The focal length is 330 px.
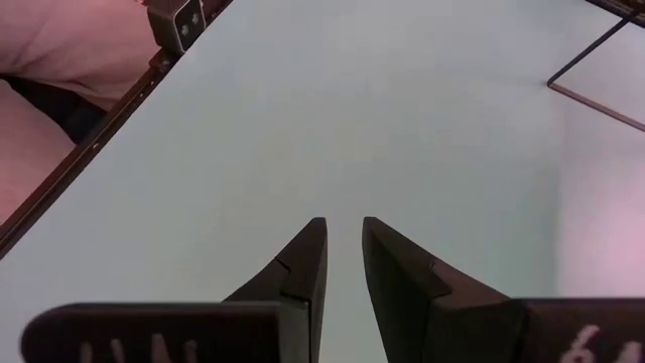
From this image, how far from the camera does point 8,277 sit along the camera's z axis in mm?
219

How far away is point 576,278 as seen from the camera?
31.4cm

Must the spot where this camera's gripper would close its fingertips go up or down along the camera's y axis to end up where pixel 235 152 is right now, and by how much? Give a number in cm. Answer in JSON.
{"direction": "up", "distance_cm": 4.5}

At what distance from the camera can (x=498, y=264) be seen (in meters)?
0.303

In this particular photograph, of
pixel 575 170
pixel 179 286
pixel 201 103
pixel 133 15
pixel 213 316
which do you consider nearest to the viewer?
pixel 213 316

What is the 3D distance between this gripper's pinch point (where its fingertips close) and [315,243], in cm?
2.8

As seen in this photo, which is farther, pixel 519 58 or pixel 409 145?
pixel 519 58

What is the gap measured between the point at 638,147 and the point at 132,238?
582 millimetres

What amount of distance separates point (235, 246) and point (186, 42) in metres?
0.208

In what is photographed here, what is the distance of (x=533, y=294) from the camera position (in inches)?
11.72

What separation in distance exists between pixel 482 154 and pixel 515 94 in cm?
11.9

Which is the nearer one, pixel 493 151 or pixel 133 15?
pixel 493 151

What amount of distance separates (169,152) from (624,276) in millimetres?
458

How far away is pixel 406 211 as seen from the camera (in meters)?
0.306

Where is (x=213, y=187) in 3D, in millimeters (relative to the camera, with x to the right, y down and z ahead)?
(-93, 4, 275)

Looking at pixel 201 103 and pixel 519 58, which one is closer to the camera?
pixel 201 103

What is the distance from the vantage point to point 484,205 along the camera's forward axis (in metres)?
0.328

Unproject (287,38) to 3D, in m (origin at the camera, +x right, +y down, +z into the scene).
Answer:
(-0.039, -0.161, 0.364)

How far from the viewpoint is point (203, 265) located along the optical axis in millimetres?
248

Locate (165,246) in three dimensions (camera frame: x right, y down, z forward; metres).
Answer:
(-0.120, 0.049, 0.248)

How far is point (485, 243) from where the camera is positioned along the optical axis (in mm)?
310

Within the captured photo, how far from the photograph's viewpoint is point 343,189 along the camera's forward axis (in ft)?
0.987

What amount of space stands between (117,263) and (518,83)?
0.482 m

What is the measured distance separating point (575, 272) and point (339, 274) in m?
0.242

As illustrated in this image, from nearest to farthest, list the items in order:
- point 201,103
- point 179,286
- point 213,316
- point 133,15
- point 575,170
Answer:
point 213,316
point 179,286
point 201,103
point 575,170
point 133,15

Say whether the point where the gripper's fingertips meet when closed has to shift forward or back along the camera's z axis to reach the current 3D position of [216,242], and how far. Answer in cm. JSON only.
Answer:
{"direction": "forward", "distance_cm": 14.8}

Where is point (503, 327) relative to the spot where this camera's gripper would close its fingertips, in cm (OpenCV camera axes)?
(1.0, -0.2, -7.2)
